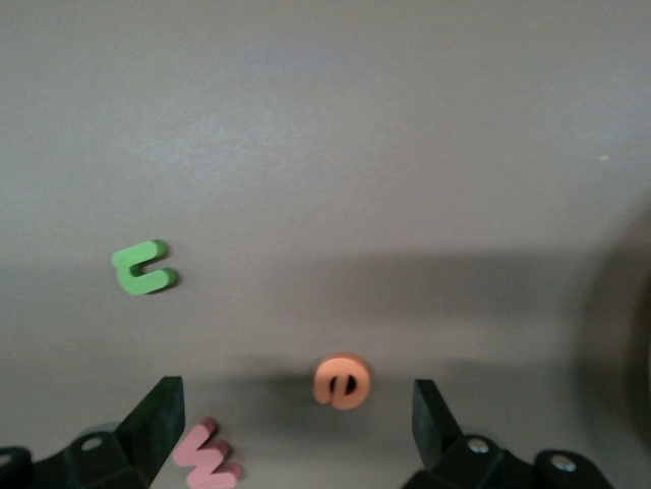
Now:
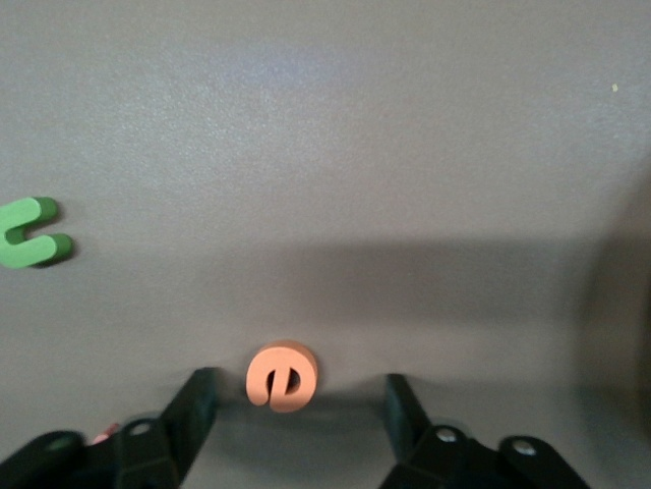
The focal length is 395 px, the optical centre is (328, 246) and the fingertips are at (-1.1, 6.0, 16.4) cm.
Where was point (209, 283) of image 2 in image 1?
[278, 300]
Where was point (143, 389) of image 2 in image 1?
[238, 391]
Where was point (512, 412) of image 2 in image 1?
[523, 406]
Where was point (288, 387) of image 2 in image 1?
[347, 389]
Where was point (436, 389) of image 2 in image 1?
[463, 387]
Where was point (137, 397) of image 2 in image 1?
[236, 397]
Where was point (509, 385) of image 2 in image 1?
[521, 383]
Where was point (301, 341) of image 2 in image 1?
[356, 352]
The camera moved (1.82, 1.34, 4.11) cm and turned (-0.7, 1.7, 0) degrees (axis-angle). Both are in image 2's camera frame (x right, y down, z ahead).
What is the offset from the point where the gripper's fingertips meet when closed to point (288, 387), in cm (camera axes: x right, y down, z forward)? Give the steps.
In image 1: (347, 389)
Lens distortion: small
Without the rotation = (347, 389) rotated by (0.7, -1.7, 0) degrees = (335, 383)
Disparity in x = 335 − 288 = 47 px
Pixels from centre = 335 − 328 = 7 px
Depth = (focal length × move right − pixels from centre × move ahead) ÷ disparity = (395 × 1.82 − 7 × 4.11) ÷ 47 = (718.9 − 28.77) ÷ 47 = 690.13 ÷ 47 = 14.7 cm
Right of the camera = (x − centre x) × depth ÷ focal length = (288 − 328) × 14.7 ÷ 395 = -1.5 cm
Down from the camera = (y − centre y) × depth ÷ focal length = (387 − 246) × 14.7 ÷ 395 = 5.2 cm
Offset = (right, down, depth) − fingertips = (-1.5, 5.2, 14.7) − (-1.1, 6.0, 16.4) = (-0.4, -0.8, -1.7) cm
Between the fingers? yes
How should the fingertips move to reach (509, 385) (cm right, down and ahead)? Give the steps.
In image 1: (521, 383)
Lens distortion: small
Without the rotation = (521, 383) rotated by (0.7, -1.7, 0) degrees = (506, 376)
Disparity in y = 376 − 385 = -9 px, too small to triangulate
Depth by eye ≈ 14.5 cm
Right of the camera = (x − centre x) × depth ÷ focal length = (509 − 328) × 14.5 ÷ 395 = 6.6 cm
Down from the camera = (y − centre y) × depth ÷ focal length = (385 − 246) × 14.5 ÷ 395 = 5.1 cm
Offset = (right, down, depth) − fingertips = (6.6, 5.1, 14.5) − (-1.1, 6.0, 16.4) = (7.7, -0.9, -1.9) cm
Between the fingers? no
